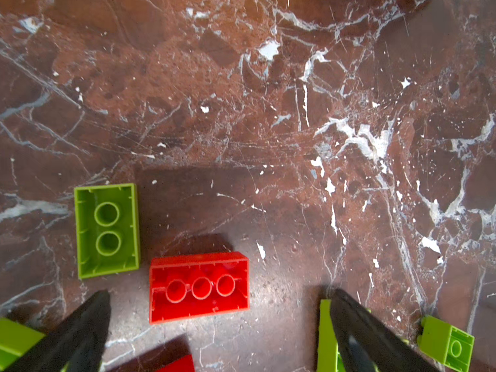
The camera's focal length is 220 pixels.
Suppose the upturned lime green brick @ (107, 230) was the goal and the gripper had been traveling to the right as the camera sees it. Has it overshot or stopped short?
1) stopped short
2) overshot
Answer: 2
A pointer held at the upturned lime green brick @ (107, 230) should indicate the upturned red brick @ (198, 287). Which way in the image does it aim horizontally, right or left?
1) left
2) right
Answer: 2
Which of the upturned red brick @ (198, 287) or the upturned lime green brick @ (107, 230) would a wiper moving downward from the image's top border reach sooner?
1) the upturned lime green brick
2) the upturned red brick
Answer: 1
